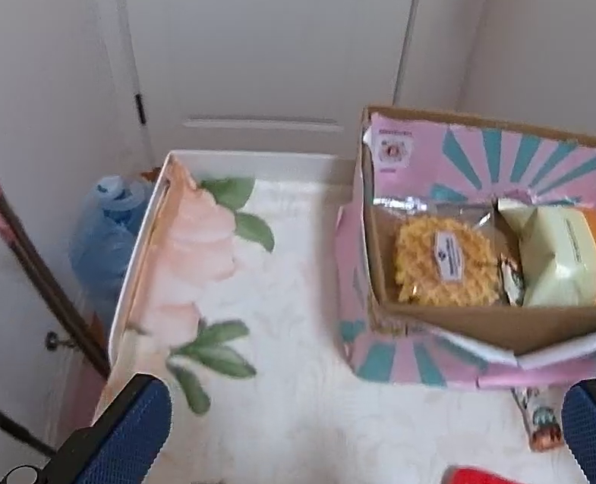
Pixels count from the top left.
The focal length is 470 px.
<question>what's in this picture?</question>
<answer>A floral tray-like surface with an open pink and teal cardboard box of packaged snacks on it, a white door behind, a blue plastic bottle at the left and dark gripper fingers at the bottom corners.</answer>
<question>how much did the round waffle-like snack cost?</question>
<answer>Can't tell what it cost from a photo.</answer>
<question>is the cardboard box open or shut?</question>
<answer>It's open, with its lid up.</answer>
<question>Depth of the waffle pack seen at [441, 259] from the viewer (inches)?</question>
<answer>13 inches</answer>
